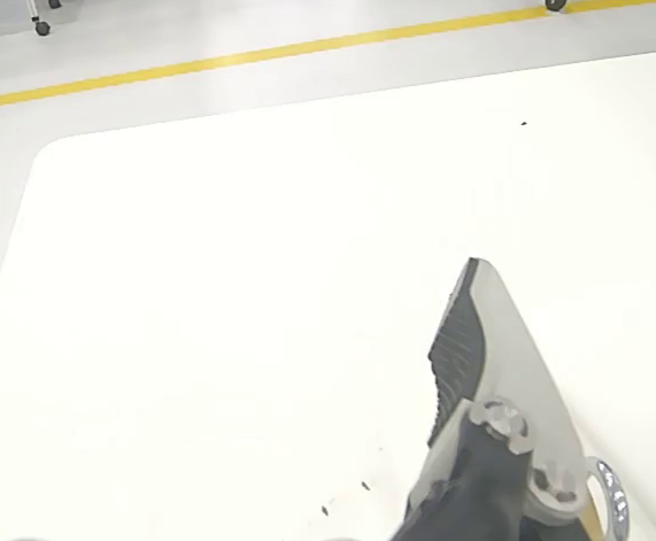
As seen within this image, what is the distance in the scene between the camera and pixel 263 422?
301mm

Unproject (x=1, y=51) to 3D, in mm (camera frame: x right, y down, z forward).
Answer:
(-1456, -999, 2178)

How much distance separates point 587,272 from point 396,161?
0.500ft

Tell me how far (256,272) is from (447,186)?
0.516 feet

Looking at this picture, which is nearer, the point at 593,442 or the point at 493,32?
the point at 593,442

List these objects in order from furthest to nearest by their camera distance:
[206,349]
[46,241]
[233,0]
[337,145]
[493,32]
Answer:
[233,0] → [493,32] → [337,145] → [46,241] → [206,349]

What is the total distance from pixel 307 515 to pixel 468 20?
2.307 meters

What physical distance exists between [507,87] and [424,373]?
30.4 cm

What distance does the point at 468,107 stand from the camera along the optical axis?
1.612 ft

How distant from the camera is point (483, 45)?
6.802 feet

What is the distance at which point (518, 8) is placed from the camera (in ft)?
7.398

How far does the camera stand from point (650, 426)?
12.08 inches

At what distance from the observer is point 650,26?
2.076m

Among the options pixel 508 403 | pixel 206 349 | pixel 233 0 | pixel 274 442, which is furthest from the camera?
pixel 233 0

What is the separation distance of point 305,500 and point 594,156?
0.330m

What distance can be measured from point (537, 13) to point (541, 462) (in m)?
2.468

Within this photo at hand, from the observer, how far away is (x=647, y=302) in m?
0.356

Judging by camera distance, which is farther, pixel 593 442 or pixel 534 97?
pixel 534 97

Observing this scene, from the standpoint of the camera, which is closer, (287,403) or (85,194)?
(287,403)

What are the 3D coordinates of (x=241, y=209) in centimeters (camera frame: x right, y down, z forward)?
(-6.3, -4.5, 40.9)

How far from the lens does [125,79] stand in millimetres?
1984

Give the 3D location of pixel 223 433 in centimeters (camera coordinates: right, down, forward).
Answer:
(-5.5, 8.8, 29.5)

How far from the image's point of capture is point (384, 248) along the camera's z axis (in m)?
0.385
